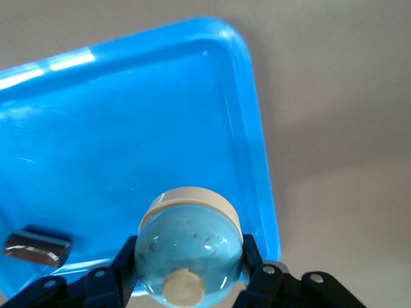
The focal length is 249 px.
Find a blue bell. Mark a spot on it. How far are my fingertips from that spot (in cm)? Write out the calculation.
Where the fingertips would meet: pixel (190, 245), depth ≈ 16.4 cm
Blue bell: pixel (190, 250), depth ≈ 11.3 cm
Forward = object depth - fingertip depth = 11.3 - 16.4 = -5.1 cm
Right of the fingertips ≈ 0.3 cm
Down from the fingertips ≈ -1.6 cm
Straight-line distance = sqrt(forward^2 + right^2 + down^2) = sqrt((-5.1)^2 + 0.3^2 + (-1.6)^2) = 5.4 cm
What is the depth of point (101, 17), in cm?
20.5
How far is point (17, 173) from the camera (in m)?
0.26
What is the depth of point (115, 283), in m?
0.11
